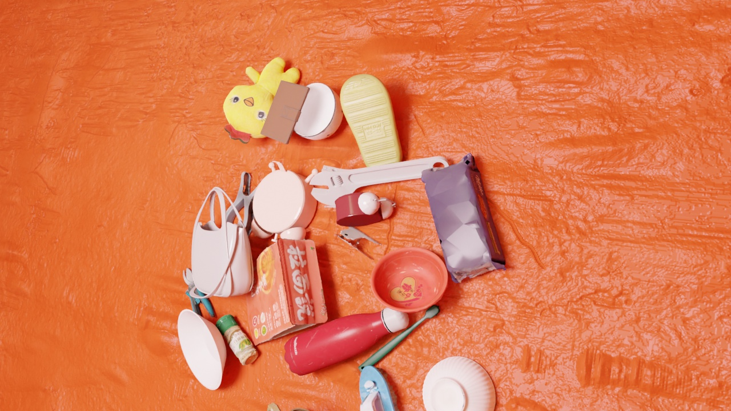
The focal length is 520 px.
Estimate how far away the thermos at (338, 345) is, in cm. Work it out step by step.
Edges: (285, 360), (407, 315)
True size across the line of sight ≈ 23.1 cm
Size in the image = √((407 - 285)² + (360 - 315)²) = 130 px
Distance from the camera = focal length × true size / size in the image = 520 × 23.1 / 130 = 92.4 cm
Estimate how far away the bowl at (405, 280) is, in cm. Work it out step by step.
Edges: (370, 279), (448, 279)
True size across the line of sight ≈ 13.1 cm
Size in the image = 448 - 370 = 78 px
Distance from the camera = focal length × true size / size in the image = 520 × 13.1 / 78 = 87.3 cm
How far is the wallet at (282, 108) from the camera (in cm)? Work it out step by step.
Edges: (295, 83), (274, 139)
True size across the line of sight ≈ 12.1 cm
Size in the image = √((295 - 274)² + (139 - 83)²) = 60 px
Distance from the camera = focal length × true size / size in the image = 520 × 12.1 / 60 = 104.9 cm
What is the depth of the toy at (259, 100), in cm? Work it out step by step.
Edges: (280, 57), (231, 138)
True size across the line of sight ≈ 20.5 cm
Size in the image = √((280 - 231)² + (138 - 57)²) = 95 px
Distance from the camera = focal length × true size / size in the image = 520 × 20.5 / 95 = 112.2 cm
